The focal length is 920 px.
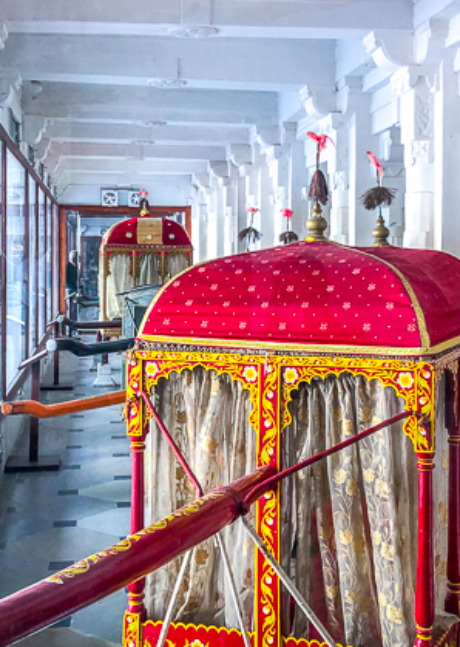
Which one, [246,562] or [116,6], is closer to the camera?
[246,562]

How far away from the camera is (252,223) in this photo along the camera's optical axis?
1378 cm

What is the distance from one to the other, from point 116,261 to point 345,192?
5768 mm

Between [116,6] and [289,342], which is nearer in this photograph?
[289,342]

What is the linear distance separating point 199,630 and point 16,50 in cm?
638

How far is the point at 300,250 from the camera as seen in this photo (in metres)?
3.11

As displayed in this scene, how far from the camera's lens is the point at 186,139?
1293 centimetres

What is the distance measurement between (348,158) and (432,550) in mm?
6101

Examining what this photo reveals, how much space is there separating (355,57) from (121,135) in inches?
235

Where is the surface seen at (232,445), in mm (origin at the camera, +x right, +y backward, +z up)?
(8, -2968, -395)

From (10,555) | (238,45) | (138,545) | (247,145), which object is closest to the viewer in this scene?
(138,545)

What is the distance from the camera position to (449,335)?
284cm

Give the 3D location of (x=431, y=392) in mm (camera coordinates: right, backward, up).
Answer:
(567, -2586, -196)

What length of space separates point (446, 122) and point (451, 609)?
3.93 m

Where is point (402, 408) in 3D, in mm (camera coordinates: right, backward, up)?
(525, -2800, -259)

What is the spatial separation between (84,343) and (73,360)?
11.9 meters

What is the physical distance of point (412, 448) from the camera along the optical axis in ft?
9.28

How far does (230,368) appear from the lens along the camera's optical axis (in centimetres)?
281

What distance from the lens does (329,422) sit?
9.29 feet

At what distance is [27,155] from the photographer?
1089cm

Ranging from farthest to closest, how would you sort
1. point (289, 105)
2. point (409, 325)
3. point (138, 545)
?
point (289, 105) > point (409, 325) > point (138, 545)

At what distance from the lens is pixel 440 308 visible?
9.41ft
